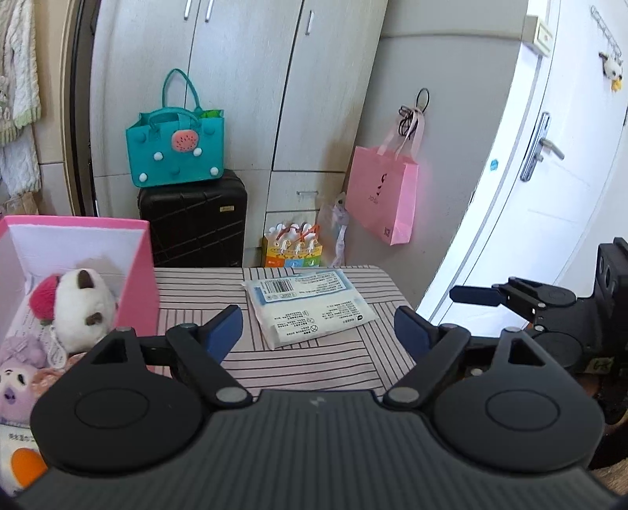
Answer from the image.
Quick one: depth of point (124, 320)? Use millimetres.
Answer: 168 millimetres
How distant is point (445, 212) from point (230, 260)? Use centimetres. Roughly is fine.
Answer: 73 centimetres
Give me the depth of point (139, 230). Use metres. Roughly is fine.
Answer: 0.25 metres
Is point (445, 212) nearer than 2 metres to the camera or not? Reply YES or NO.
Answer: YES
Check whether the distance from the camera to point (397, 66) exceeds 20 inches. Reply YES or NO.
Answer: YES
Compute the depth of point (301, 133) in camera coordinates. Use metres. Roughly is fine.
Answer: 1.09 metres
